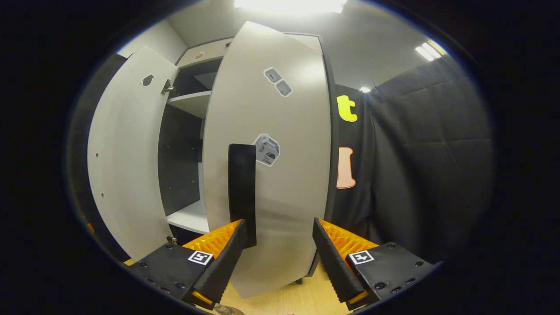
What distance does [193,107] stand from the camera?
38.9cm

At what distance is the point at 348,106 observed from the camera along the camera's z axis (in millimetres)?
959

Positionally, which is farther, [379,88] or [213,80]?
[379,88]

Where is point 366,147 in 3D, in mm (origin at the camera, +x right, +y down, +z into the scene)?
(649, -93, 913)

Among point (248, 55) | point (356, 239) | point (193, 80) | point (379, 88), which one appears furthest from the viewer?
point (379, 88)

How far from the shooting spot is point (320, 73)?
27.1 cm

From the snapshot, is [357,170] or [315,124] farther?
[357,170]

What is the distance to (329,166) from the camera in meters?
0.274

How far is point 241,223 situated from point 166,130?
409mm

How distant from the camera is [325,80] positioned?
0.896 ft

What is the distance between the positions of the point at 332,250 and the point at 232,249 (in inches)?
3.15

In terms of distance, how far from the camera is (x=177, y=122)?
380 mm

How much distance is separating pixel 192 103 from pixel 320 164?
0.427 m

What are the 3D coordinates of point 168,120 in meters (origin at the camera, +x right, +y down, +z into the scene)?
(-0.354, -0.139, 0.331)

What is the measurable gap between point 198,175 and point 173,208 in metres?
0.216

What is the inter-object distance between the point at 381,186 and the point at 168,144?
115.5 centimetres

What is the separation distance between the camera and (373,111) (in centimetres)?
89.4

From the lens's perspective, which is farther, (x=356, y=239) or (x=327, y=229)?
(x=327, y=229)

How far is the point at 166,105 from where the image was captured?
0.999 feet

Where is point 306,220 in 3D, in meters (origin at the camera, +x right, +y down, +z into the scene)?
(0.054, 0.147, 0.263)

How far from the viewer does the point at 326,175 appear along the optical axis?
0.891 ft

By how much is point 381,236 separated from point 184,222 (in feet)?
3.644

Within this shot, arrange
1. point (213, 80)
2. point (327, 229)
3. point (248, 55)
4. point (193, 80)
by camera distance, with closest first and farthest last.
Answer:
point (327, 229) < point (248, 55) < point (193, 80) < point (213, 80)
